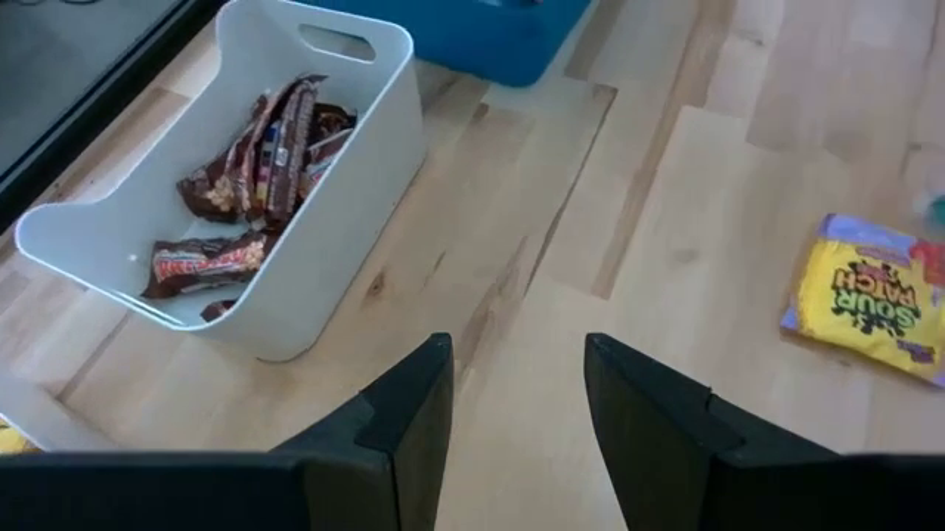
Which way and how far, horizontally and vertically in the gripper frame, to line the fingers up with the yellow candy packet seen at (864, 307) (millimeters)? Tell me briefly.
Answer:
Shift 184 mm to the right and 43 mm down.
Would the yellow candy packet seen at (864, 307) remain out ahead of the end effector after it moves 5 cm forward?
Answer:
Yes
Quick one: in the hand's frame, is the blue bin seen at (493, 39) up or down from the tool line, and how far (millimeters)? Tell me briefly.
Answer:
It's 91 mm up in the gripper's frame.
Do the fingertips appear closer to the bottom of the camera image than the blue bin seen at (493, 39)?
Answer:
Yes.
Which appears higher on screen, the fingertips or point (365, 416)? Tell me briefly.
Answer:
In the picture, the fingertips appear higher than point (365, 416).
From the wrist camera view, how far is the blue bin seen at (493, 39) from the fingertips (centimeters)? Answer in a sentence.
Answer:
The blue bin seen at (493, 39) lies roughly 26.2 cm from the fingertips.
